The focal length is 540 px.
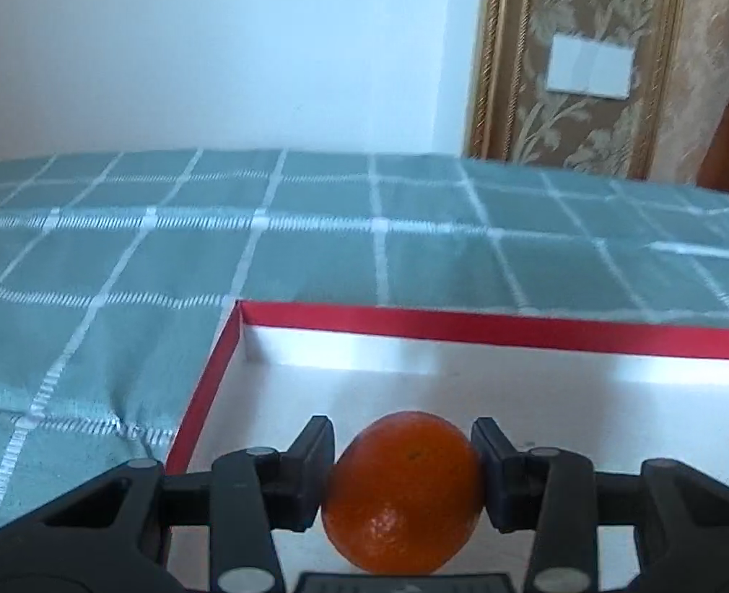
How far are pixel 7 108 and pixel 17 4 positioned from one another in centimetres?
15.0

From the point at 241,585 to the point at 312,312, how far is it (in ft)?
0.643

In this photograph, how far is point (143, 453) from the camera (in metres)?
0.210

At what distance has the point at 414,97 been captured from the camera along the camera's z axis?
78.1 cm

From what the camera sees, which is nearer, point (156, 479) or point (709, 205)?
point (156, 479)

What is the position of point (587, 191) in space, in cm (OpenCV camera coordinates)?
(22.4, -10.7, 50.4)

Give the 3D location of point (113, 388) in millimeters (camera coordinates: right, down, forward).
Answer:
(-124, 45, 242)

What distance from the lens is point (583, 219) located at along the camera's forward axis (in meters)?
0.444

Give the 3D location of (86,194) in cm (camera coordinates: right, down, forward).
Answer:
(-25.0, -9.0, 43.1)

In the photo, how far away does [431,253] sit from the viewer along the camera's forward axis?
1.224 ft

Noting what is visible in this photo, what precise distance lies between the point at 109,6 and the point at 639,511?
772 millimetres

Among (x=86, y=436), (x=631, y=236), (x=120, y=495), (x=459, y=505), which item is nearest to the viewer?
(x=120, y=495)

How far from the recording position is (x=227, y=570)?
6.4 centimetres

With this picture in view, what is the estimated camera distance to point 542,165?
2.657 ft

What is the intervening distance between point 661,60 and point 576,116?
0.217m

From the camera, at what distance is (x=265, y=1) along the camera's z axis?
649mm

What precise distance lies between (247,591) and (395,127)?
79.8 cm

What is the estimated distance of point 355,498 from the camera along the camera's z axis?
0.114 m

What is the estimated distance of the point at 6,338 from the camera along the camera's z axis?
26.4 centimetres

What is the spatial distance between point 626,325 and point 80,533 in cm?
25.6

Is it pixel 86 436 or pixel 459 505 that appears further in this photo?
pixel 86 436

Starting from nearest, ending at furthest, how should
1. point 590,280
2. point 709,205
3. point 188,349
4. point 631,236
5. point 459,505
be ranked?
1. point 459,505
2. point 188,349
3. point 590,280
4. point 631,236
5. point 709,205

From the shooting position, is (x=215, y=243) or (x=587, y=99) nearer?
(x=215, y=243)
